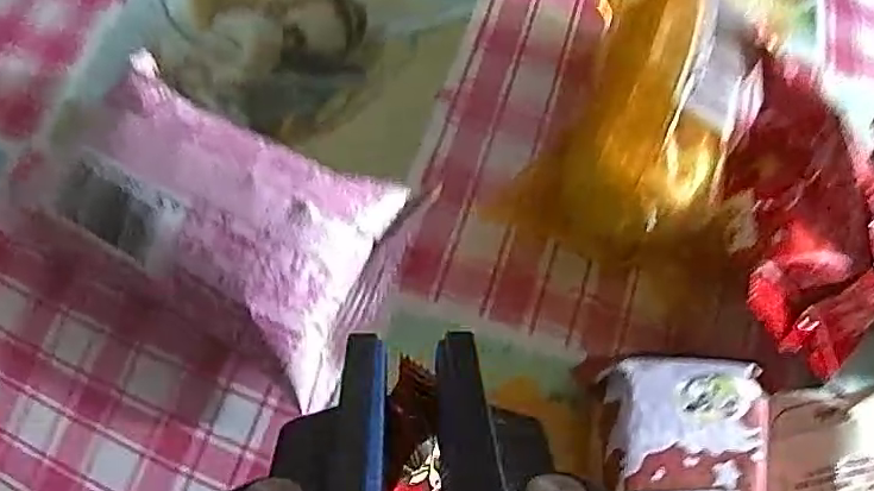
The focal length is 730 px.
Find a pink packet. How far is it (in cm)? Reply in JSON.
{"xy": [274, 250], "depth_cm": 16.6}
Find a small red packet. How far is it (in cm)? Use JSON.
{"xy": [803, 190], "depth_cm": 17.0}
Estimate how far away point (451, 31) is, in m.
0.236
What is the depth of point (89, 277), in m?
0.198
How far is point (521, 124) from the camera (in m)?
0.222
